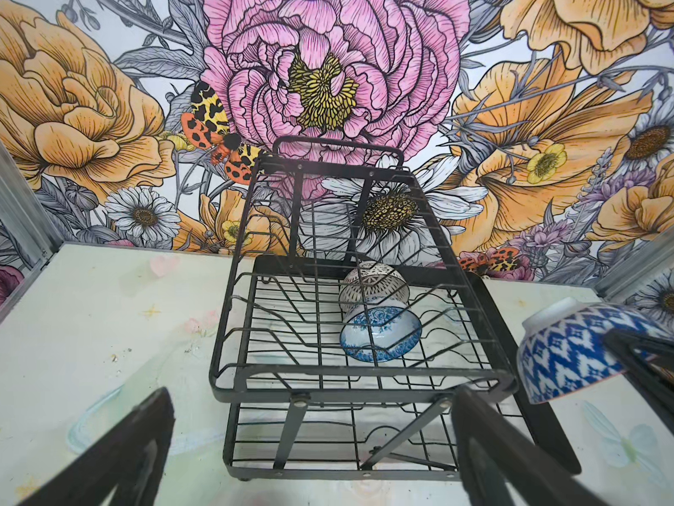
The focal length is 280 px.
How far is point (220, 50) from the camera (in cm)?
35.5
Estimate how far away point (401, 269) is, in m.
0.521
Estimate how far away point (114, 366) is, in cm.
40.1
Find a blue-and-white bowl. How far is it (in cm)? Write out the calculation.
Position in the image: (564, 359)
Edges: (577, 301), (607, 378)
Size in the image = √((607 - 577)² + (378 - 301)²) = 83 px
True size ≈ 6.1 cm
Depth = focal length × true size / size in the image = 280 × 6.1 / 83 = 20.6 cm
